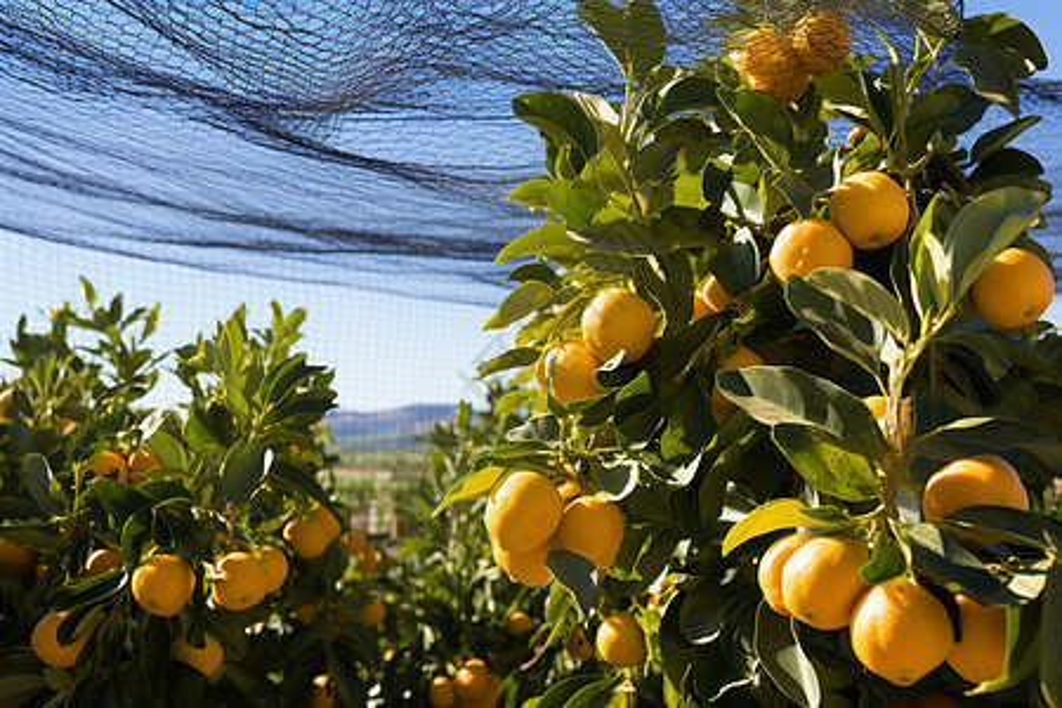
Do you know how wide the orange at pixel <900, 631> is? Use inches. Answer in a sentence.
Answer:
Measured across, the orange at pixel <900, 631> comes to 2.7 inches.
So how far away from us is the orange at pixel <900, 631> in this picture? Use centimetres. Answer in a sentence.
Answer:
From the lens, the orange at pixel <900, 631> is about 87.0 centimetres away.
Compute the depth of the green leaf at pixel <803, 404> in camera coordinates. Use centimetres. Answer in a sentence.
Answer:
Along the camera's viewing axis, the green leaf at pixel <803, 404> is 95.0 centimetres out.
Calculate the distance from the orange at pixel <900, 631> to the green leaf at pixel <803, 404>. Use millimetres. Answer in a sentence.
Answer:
The orange at pixel <900, 631> and the green leaf at pixel <803, 404> sit about 178 millimetres from each other.
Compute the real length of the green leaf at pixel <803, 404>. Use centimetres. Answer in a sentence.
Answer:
The object referred to as the green leaf at pixel <803, 404> is roughly 13.8 centimetres long.
